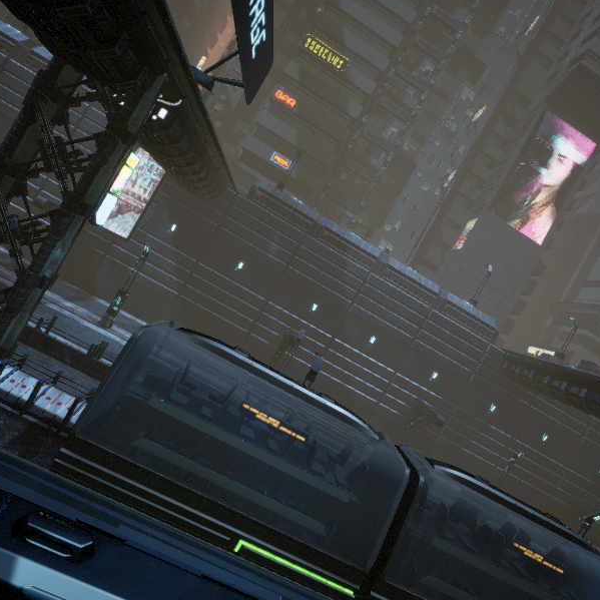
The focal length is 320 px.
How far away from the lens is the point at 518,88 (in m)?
40.2

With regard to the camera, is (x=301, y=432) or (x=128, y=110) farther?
(x=128, y=110)

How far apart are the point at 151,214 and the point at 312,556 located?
77.0 ft

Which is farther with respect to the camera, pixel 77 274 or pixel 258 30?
pixel 77 274

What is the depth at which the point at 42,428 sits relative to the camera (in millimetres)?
10109

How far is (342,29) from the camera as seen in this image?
33607mm

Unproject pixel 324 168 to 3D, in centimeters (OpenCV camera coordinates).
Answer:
(262, -1429, 3455)

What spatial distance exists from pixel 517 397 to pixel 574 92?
35991 millimetres

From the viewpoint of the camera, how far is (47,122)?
1140 centimetres

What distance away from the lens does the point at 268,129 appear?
33649mm

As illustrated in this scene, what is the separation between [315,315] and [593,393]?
1851 cm

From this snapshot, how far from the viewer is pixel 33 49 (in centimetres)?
2316

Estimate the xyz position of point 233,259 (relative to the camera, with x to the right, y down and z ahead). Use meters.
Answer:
(-5.09, -3.12, 24.80)

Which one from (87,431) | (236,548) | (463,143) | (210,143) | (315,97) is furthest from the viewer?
(463,143)

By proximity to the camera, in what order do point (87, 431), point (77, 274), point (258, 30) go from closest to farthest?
point (87, 431) < point (258, 30) < point (77, 274)

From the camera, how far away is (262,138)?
33.9m

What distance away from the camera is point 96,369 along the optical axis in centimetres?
1403

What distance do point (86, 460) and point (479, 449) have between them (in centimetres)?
2958

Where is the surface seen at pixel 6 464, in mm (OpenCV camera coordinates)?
(-8343, 4661, 9363)

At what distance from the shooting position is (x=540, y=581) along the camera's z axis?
413 inches

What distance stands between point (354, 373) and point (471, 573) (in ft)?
49.7

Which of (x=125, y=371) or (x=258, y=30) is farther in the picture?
(x=258, y=30)

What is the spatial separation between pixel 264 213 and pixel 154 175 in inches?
334
